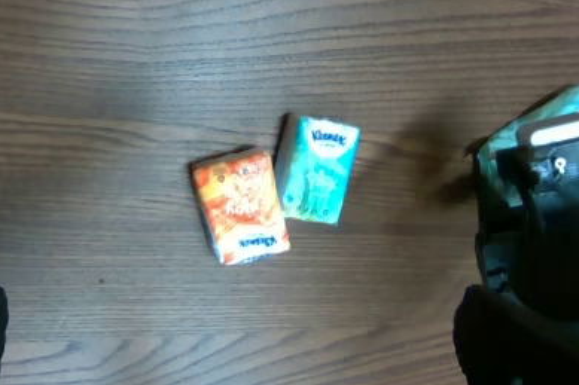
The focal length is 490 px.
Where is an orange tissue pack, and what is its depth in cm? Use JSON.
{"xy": [235, 189], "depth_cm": 32.7}
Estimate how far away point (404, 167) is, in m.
0.394
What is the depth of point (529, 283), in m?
0.234
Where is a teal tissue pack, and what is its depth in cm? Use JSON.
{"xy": [319, 141], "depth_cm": 33.8}
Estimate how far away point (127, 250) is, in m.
0.344
